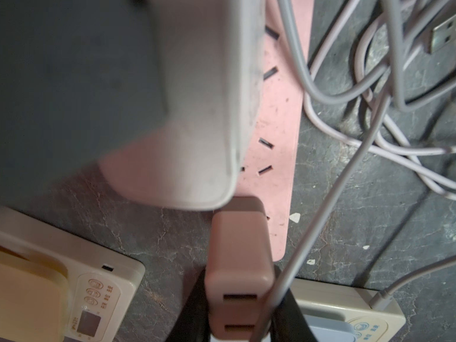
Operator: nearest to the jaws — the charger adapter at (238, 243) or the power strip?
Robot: the charger adapter
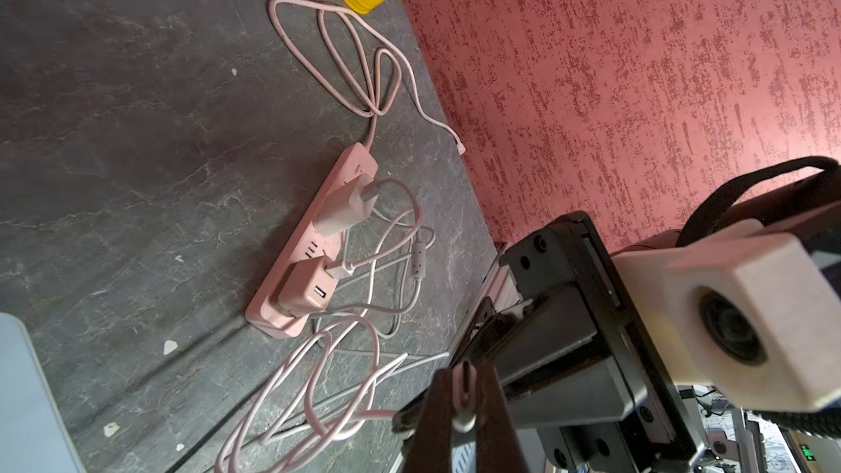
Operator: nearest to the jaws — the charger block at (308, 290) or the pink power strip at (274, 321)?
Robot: the charger block
